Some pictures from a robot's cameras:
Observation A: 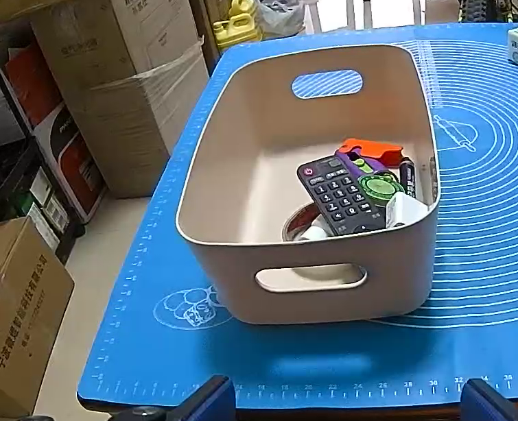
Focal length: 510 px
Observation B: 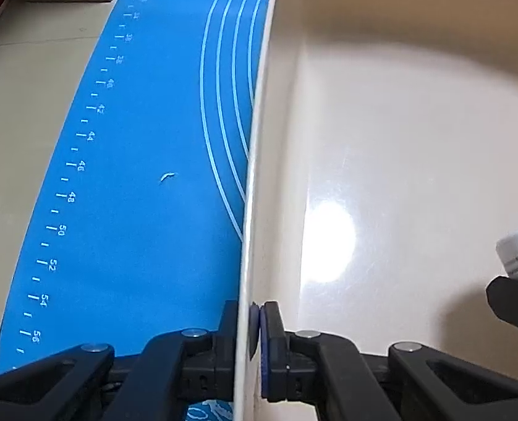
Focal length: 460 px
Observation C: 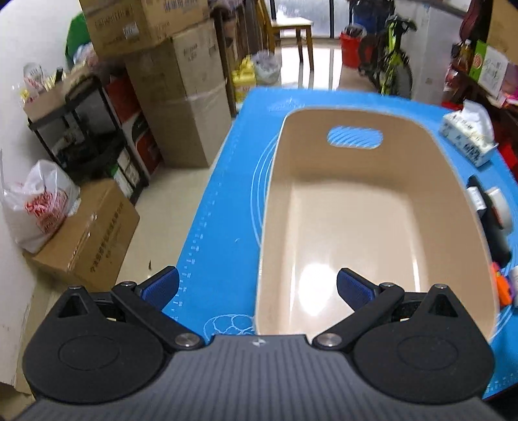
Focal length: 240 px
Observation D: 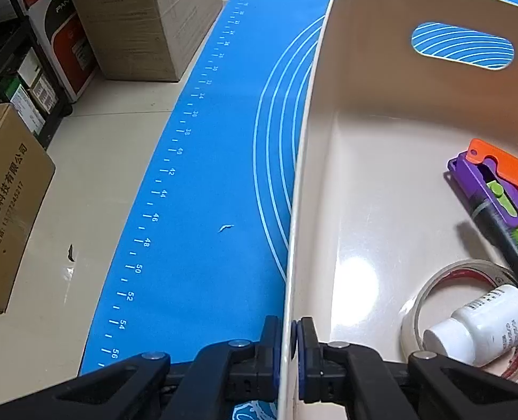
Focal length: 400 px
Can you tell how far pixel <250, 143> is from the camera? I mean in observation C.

About 17 in.

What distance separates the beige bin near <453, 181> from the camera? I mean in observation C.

About 8 in.

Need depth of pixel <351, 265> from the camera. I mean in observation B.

About 9 in.

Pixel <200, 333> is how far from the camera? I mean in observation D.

About 9 in.

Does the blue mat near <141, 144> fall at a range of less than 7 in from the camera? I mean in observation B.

Nope.

